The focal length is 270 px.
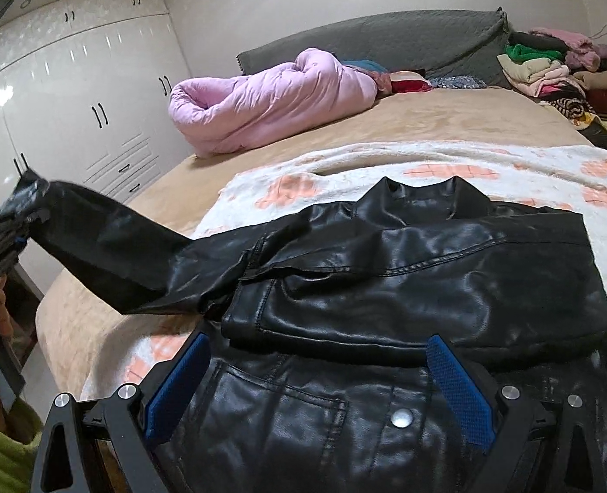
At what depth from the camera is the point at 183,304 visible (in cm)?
29.8

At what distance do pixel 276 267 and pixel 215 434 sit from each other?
18.1cm

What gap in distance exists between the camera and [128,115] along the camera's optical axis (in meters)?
1.794

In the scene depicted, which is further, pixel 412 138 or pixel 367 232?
pixel 412 138

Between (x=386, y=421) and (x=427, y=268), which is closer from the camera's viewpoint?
(x=386, y=421)

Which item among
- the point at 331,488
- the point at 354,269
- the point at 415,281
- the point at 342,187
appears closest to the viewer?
the point at 331,488

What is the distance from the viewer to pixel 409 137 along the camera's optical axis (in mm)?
643

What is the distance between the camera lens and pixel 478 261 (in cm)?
21.2

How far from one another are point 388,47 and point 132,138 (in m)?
2.174

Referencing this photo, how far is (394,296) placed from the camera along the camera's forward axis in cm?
22.5

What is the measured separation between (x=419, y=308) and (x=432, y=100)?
3.959 ft

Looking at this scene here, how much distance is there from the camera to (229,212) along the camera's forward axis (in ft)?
1.754

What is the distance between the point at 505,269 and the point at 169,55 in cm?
316.9

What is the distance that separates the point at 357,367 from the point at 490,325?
0.376ft

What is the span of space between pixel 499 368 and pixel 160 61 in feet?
10.266

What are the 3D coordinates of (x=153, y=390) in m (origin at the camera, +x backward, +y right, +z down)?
(-0.066, -0.049, 0.044)

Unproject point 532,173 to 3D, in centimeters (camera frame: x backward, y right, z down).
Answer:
(-35.7, 42.8, -14.8)

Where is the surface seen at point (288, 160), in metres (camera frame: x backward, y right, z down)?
(-0.723, -0.042, -0.240)

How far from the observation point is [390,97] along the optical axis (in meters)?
1.250

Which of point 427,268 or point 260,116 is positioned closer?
point 427,268

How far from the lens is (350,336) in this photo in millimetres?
214

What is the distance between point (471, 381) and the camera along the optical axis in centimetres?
6.7

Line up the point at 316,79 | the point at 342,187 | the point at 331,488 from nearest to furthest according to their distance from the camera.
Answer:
the point at 331,488, the point at 342,187, the point at 316,79
